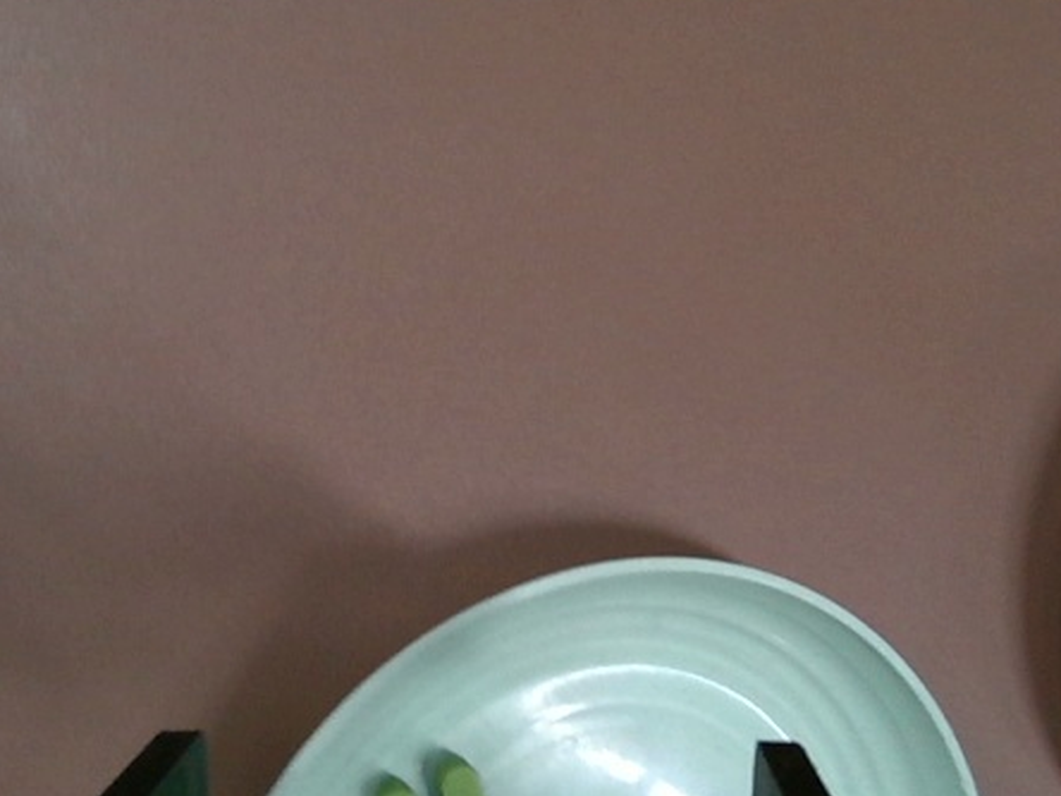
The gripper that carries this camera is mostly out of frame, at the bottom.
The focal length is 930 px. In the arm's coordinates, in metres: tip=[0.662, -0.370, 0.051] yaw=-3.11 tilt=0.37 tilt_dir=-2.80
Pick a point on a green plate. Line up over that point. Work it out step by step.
Green plate: at (823, 663)
Going straight down, the gripper lands at: (426, 720)
Error right in the picture ≈ 0.101 m
Error up in the picture ≈ 0.004 m
Picture right, in the arm's axes = (cos(yaw), sin(yaw)) = (cos(-3.11), sin(-3.11)) = (-1.000, -0.032)
Picture up, in the arm's axes = (-sin(yaw), cos(yaw)) = (0.032, -1.000)
Move = error right × picture right + error up × picture up = 0.101 × (-1.000, -0.032) + 0.004 × (0.032, -1.000) = (-0.101, -0.007) m
New position = tip + move = (0.662, -0.370) + (-0.101, -0.007) = (0.561, -0.377) m
Distance to move = √((-0.101)² + (-0.007)²) = 0.101 m
Lined up before moving (within 0.02 m)? 0.101 ≥ 0.02, so no
